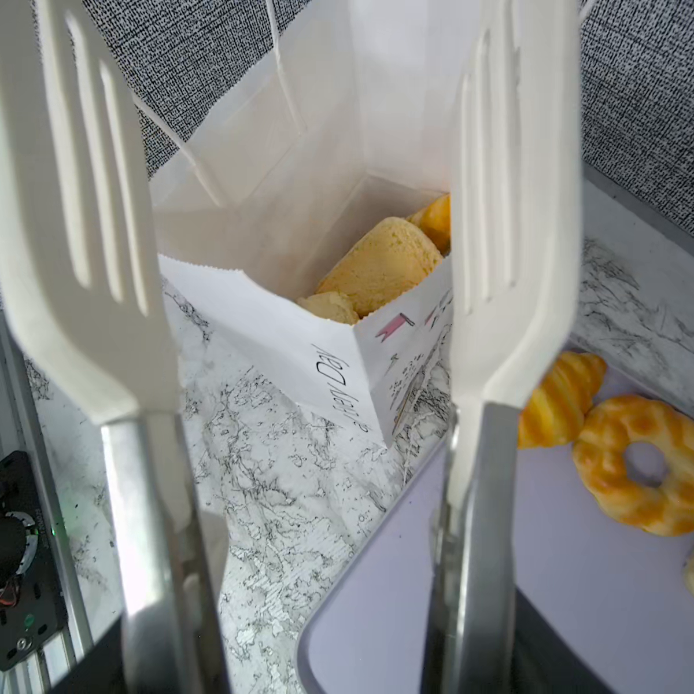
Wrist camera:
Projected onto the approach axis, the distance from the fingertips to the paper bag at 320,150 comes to 27.1 cm.
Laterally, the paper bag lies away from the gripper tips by 0.6 cm to the left.
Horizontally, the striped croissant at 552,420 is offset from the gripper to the right.
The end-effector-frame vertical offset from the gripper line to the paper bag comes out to 7.0 cm up.
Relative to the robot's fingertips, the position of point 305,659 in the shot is lower.
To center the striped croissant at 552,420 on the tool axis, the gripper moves 18.9 cm to the right and 12.2 cm down.
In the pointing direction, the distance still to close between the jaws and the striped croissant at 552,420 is 19.8 cm.
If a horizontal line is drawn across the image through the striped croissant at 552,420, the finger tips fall below it.
